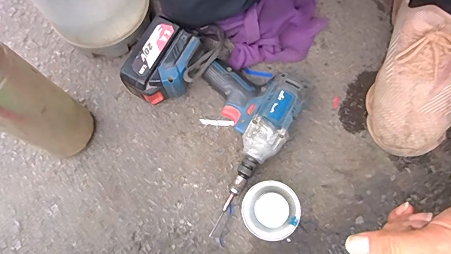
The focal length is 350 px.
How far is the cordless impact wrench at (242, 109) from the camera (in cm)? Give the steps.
Edge pixels: (156, 16), (282, 238)
Physical size across the view ≈ 36.7 cm
Size in the image = sqrt((282 - 156)^2 + (238 - 16)^2) = 255 px
Depth = focal length * physical size / size in the image = 350 * 36.7 / 255 = 50.4 cm
